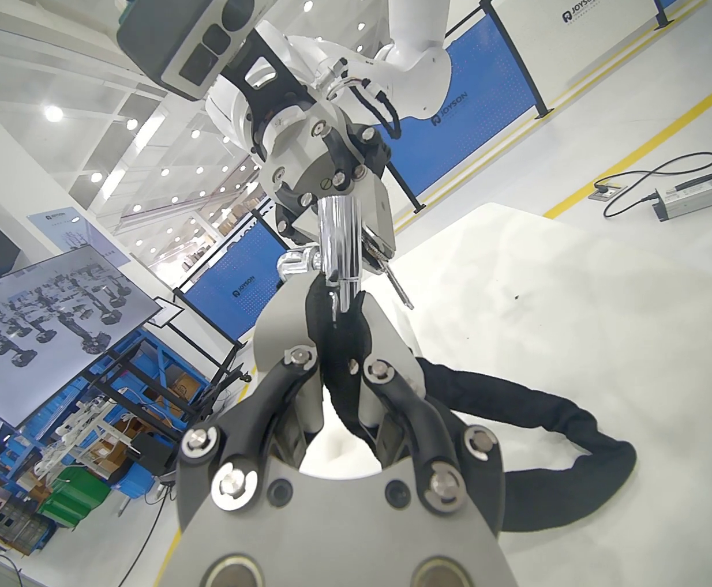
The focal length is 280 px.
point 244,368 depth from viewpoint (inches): 120.0
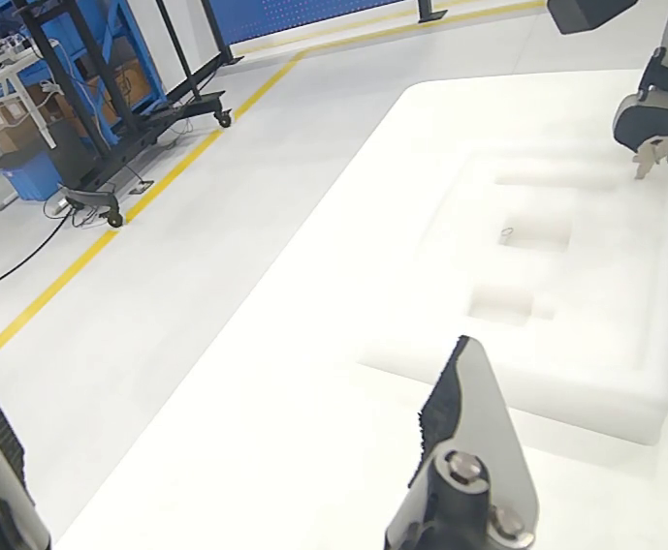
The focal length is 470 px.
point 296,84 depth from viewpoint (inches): 115.9
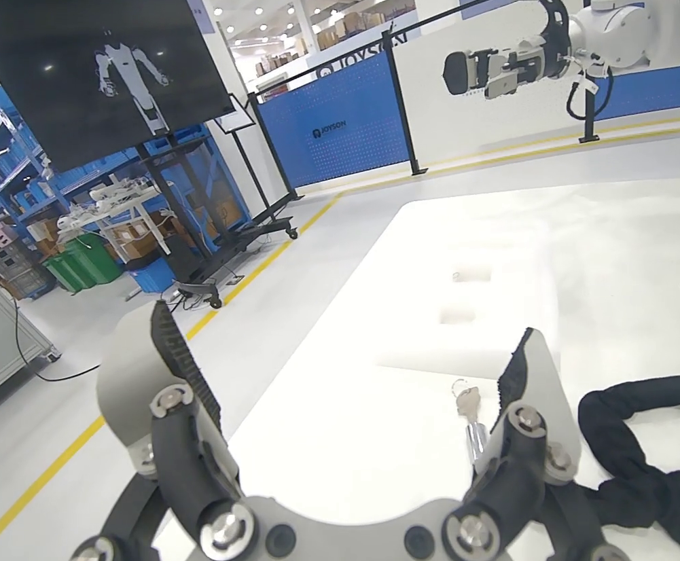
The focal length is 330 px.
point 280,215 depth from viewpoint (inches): 146.6
